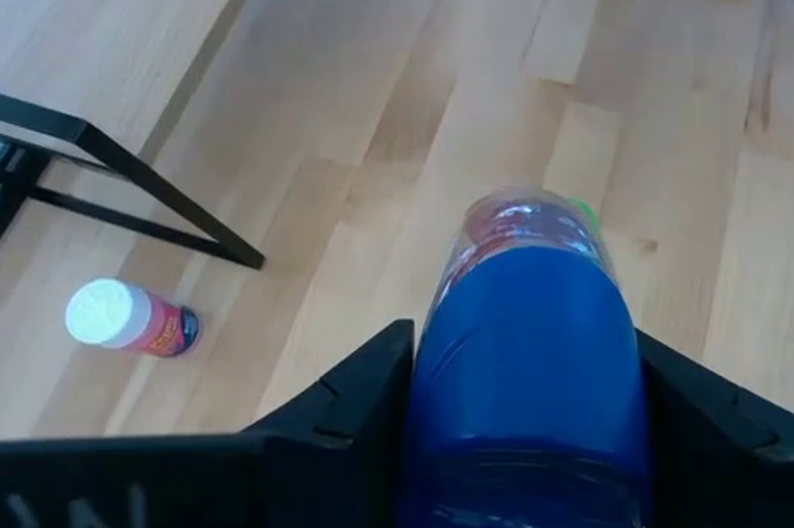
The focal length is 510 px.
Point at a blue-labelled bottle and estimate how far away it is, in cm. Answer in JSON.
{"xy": [532, 365], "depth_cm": 7.5}
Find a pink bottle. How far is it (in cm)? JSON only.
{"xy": [126, 316], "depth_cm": 28.5}
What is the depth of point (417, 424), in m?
0.077
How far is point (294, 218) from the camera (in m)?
0.380
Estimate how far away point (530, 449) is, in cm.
6.8
